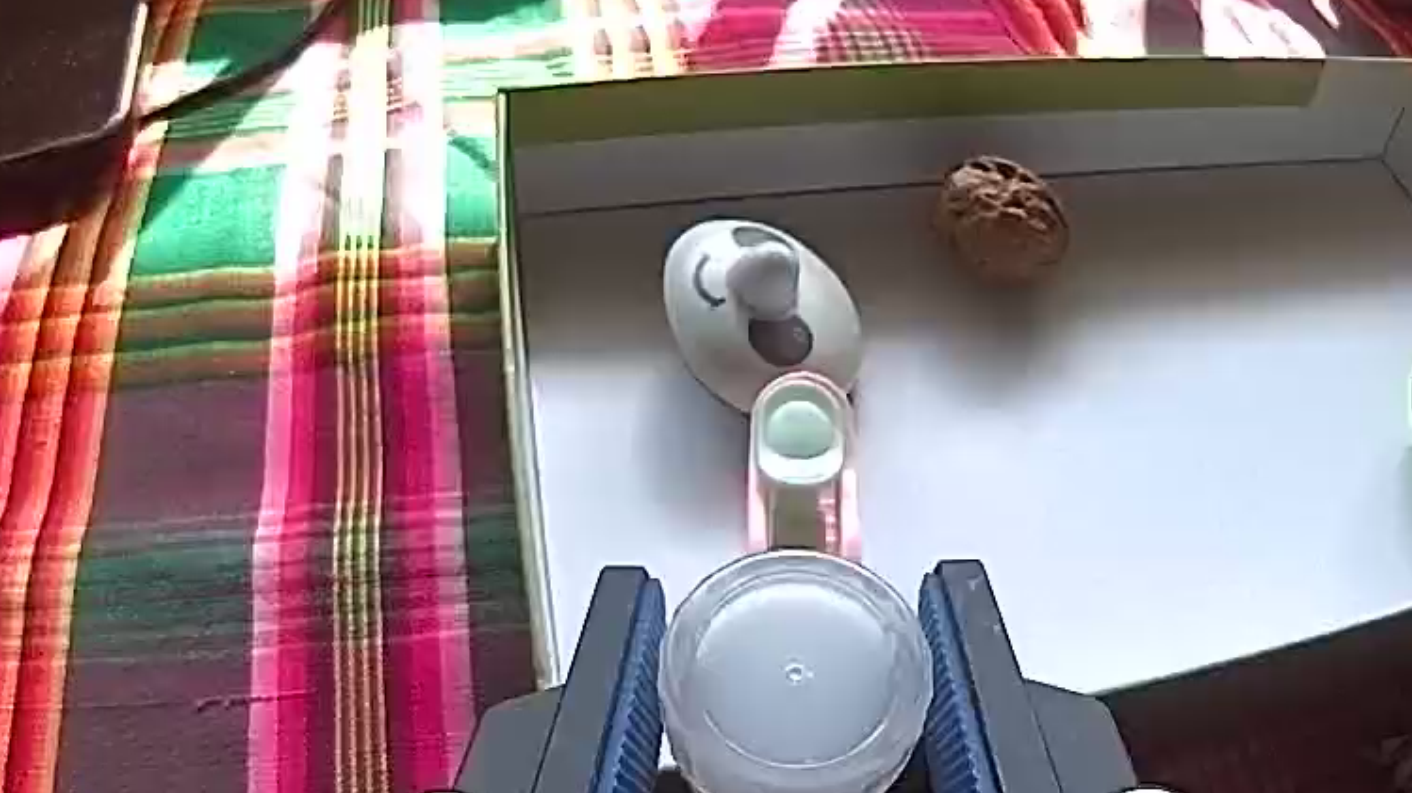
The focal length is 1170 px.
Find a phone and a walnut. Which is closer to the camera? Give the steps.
Phone: at (34, 51), depth ≈ 27.3 cm
Walnut: at (1000, 215), depth ≈ 23.3 cm
Comparison: 23.3 < 27.3
Closer: walnut
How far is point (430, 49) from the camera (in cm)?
29.7
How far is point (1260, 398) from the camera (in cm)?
23.4
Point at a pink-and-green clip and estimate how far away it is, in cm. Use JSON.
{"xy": [802, 466], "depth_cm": 18.5}
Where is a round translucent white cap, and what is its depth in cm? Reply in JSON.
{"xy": [798, 701], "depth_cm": 10.9}
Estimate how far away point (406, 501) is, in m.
0.202
